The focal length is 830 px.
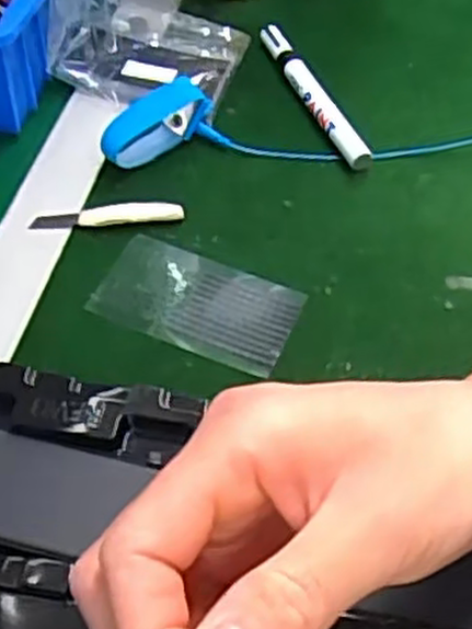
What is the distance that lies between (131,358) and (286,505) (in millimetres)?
245

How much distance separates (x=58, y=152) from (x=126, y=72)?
0.076 m

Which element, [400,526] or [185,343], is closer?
[400,526]

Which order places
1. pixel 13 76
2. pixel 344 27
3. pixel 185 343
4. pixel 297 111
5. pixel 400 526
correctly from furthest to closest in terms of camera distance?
pixel 344 27, pixel 297 111, pixel 13 76, pixel 185 343, pixel 400 526

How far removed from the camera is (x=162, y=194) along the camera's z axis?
496 mm

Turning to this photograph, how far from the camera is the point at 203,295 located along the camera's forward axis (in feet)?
1.509

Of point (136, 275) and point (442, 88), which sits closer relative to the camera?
point (136, 275)

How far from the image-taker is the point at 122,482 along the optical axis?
12.94 inches

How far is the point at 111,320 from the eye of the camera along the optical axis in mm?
456

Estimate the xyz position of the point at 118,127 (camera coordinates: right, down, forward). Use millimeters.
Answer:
(-70, -113, 495)

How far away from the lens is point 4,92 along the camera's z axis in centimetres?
50.0

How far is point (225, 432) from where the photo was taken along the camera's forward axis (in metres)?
0.205

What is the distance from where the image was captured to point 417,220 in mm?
498

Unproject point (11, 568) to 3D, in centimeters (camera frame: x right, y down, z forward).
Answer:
(-8.1, 9.1, 31.1)

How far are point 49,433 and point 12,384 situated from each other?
2.7 cm

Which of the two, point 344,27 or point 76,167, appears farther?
point 344,27

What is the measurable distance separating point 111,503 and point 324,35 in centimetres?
40.0

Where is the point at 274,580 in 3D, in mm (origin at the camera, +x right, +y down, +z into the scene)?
(9, 60, 191)

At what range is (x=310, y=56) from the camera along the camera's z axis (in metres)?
0.580

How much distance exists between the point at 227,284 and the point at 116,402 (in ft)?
0.455

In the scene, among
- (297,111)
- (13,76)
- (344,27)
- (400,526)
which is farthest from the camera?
(344,27)

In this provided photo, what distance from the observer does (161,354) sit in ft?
1.453

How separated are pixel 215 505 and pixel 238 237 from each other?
299mm
